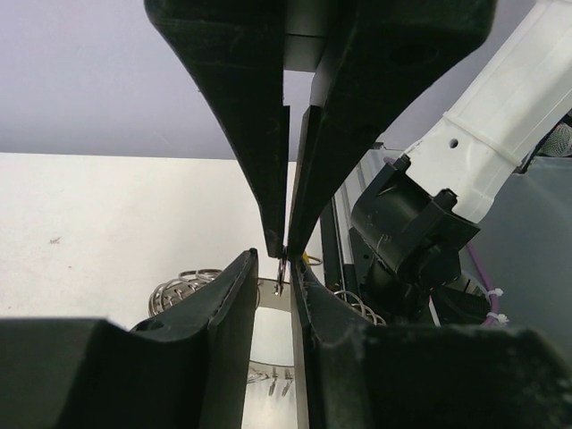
Operator: Compare the point at (386, 105) with the point at (306, 195): which one is closer to the camera?
Robot: The point at (386, 105)
Operator: Compare the point at (166, 79) with the point at (526, 255): which one is closer to the camera?
Robot: The point at (526, 255)
Operator: Compare the point at (554, 202) with the point at (276, 100): which one is closer to the camera?
Robot: The point at (276, 100)
Operator: Along the viewing direction, how far away is the point at (273, 178)?
Robot: About 4.2 inches
Operator: Now find how far the point at (386, 105) is from the point at (554, 202).
Robot: About 21.9 inches
